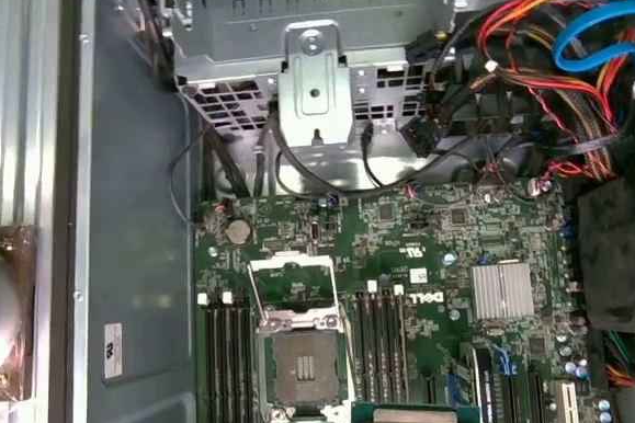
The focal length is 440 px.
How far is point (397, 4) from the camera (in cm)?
27.7
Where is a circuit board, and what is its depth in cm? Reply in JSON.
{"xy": [448, 283], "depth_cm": 34.9}
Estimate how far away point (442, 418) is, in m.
0.159
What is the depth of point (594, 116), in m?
0.269
